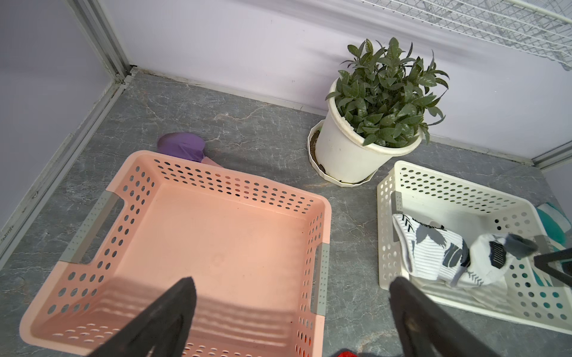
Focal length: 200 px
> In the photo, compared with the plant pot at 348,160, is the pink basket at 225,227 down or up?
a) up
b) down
b
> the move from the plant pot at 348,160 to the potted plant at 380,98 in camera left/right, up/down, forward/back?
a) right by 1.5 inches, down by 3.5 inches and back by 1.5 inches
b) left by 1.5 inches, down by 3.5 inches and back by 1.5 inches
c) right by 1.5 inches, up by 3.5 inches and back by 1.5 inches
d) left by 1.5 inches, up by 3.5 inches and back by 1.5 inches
c
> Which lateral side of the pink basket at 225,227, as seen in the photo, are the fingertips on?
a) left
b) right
b
